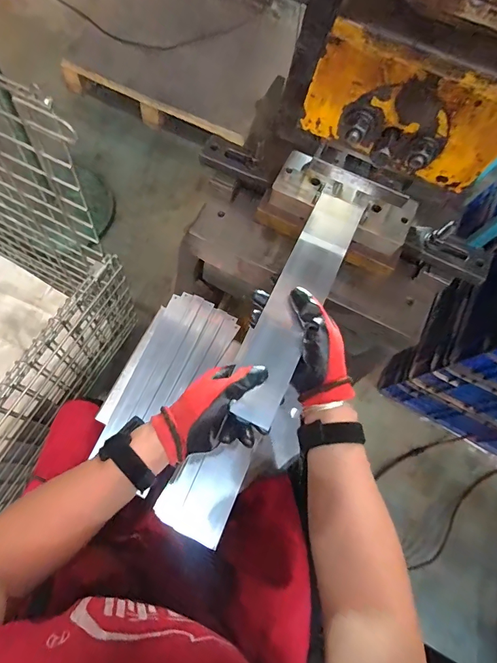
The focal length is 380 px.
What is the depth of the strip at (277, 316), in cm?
46.3
